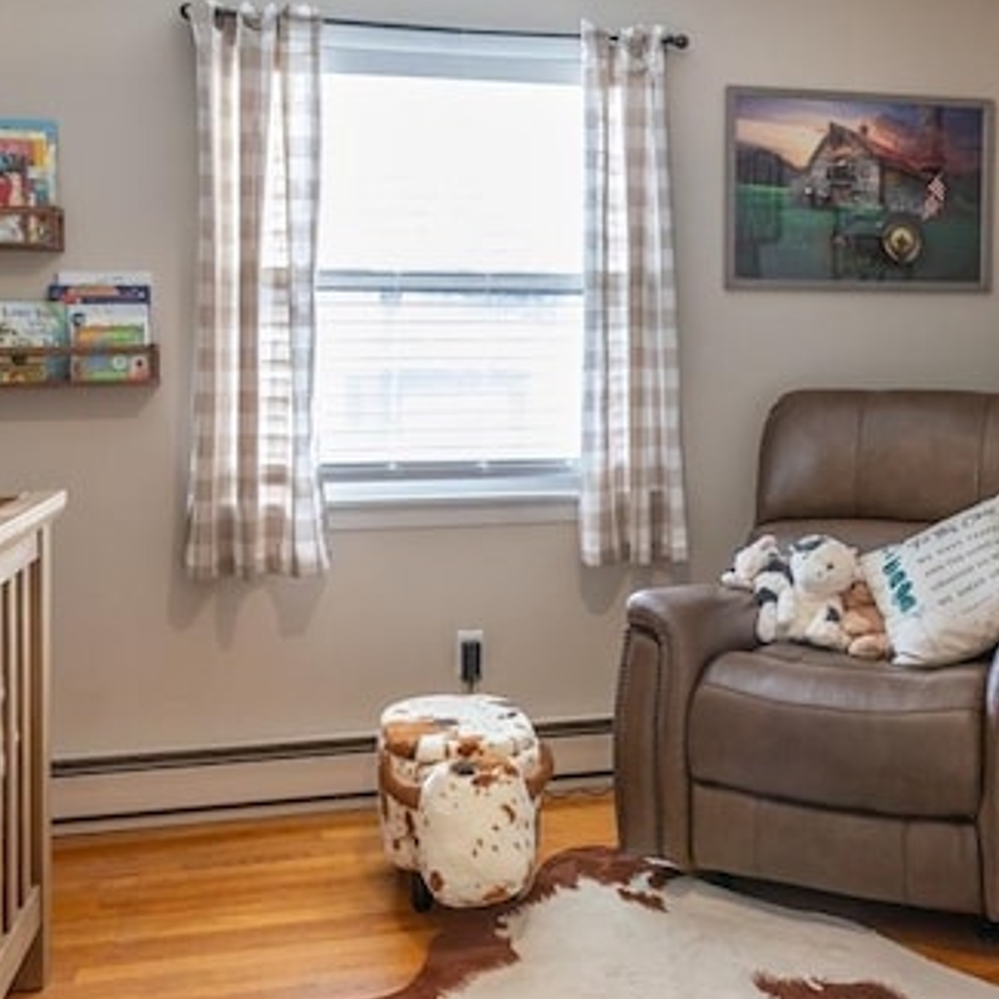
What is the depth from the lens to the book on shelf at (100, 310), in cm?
321.7
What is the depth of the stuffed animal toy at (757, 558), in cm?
314.6
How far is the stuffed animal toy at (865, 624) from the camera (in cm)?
290.6
